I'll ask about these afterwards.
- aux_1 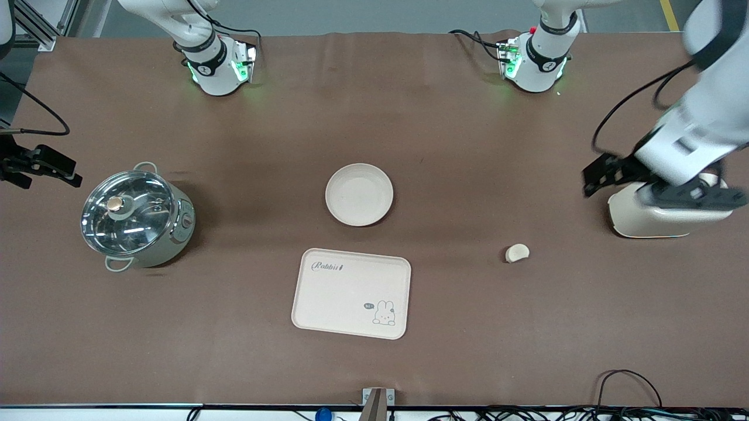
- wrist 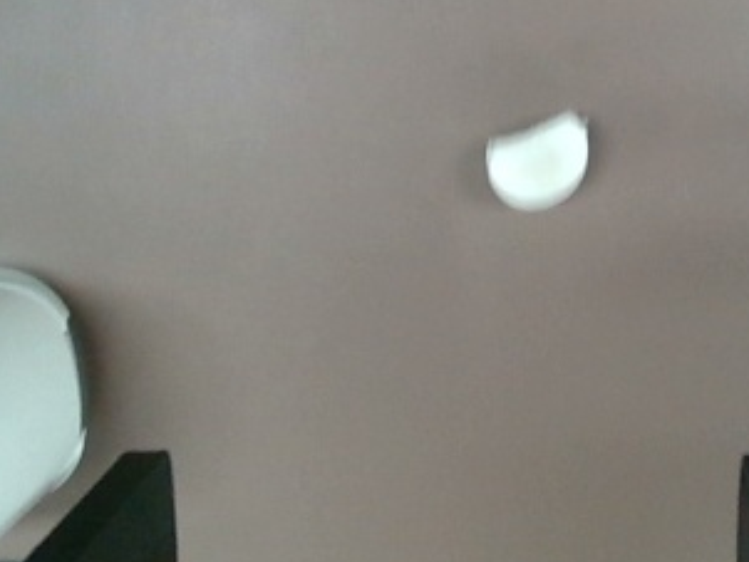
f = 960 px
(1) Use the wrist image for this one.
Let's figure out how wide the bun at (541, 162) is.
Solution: ~63mm
